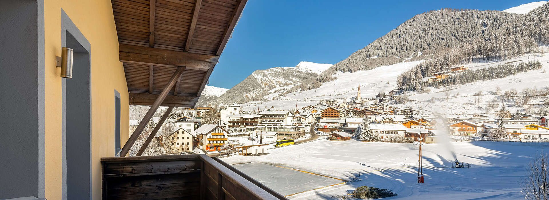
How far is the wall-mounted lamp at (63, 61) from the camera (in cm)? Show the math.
Endpoints: (65, 47), (64, 78)
True span ≈ 16.5 cm
Apparent span = √((65 - 64)² + (78 - 47)²) = 31 px
Focal length ≈ 280 px
Depth = focal length · true span / apparent span = 280 · 16.5 / 31 = 149.0 cm
